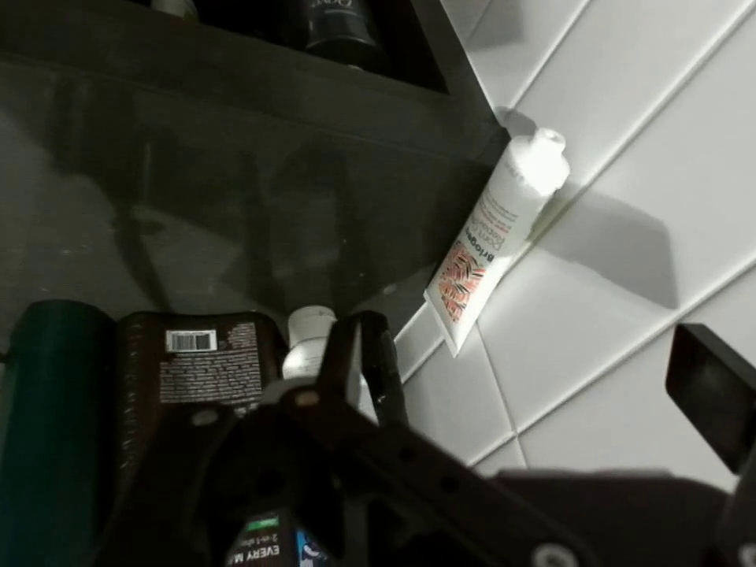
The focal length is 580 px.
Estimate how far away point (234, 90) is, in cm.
22.2
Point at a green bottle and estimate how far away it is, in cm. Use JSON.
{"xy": [64, 394], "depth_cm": 25.5}
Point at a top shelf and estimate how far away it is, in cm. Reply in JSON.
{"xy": [220, 172], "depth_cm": 23.8}
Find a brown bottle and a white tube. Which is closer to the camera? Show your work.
Brown bottle: pixel (213, 354), depth ≈ 30.1 cm
White tube: pixel (489, 235), depth ≈ 26.7 cm
Depths: 26.7 < 30.1
Closer to the camera: white tube
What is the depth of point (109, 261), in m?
0.27
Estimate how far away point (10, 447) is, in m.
0.23
